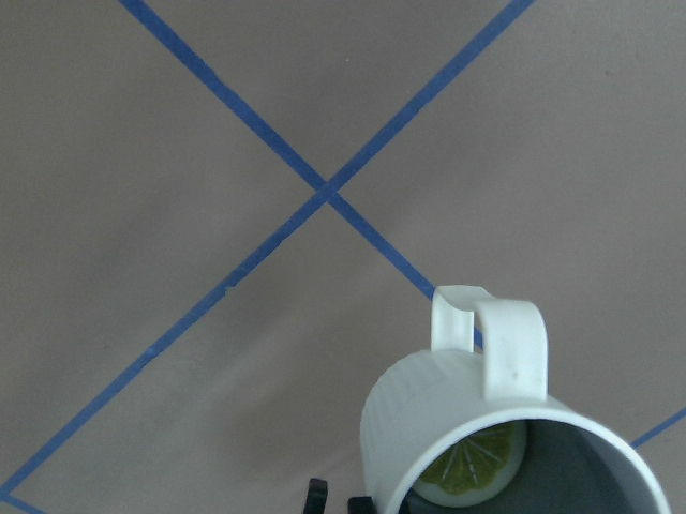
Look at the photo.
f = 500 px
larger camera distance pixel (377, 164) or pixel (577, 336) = Pixel (577, 336)
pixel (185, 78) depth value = 30.0 centimeters
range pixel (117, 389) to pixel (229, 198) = 18.3 centimeters
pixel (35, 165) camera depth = 31.2 centimeters
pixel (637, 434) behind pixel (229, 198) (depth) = 13.6 centimeters
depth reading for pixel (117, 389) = 39.0 centimeters
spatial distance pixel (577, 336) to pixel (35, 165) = 41.8 centimeters
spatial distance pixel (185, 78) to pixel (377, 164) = 13.1 centimeters
